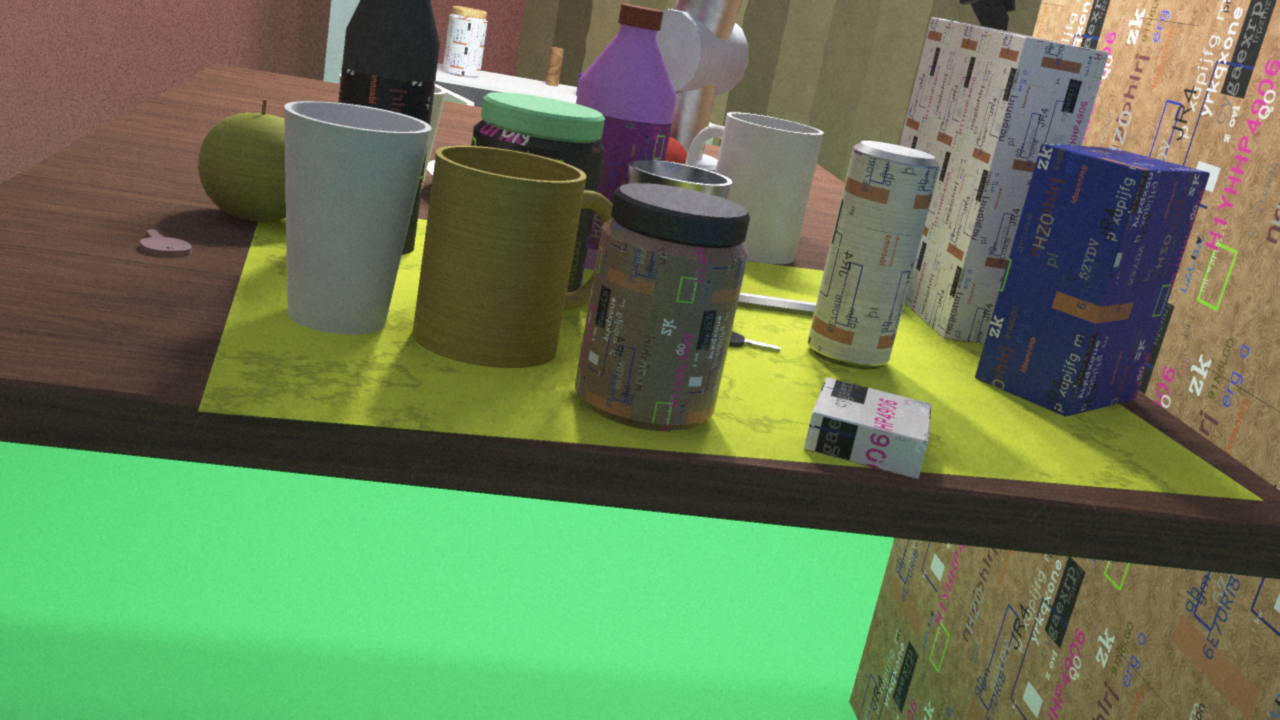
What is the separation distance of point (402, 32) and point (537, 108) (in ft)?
0.38

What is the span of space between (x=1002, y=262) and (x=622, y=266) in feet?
1.26

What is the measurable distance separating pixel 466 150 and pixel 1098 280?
0.38 metres

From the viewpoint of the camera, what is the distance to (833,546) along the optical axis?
2.46m

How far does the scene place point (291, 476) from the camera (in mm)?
2313

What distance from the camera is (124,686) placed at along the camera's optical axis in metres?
1.64

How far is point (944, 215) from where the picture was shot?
0.89m

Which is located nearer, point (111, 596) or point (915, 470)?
point (915, 470)

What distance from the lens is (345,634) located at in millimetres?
1851

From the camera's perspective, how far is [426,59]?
2.544 ft

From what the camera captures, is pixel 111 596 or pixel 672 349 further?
pixel 111 596

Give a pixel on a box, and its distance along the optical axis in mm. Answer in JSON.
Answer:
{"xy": [870, 428], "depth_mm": 599}

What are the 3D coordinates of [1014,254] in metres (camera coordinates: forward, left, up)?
(0.758, -0.232, 0.065)

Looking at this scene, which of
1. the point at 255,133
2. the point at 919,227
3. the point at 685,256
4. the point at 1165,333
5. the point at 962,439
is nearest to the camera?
the point at 685,256

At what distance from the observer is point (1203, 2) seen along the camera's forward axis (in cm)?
124.6

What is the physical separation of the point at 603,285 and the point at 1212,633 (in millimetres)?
803

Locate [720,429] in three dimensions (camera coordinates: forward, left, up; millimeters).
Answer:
(616, -41, -35)

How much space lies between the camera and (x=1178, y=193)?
73.7 centimetres
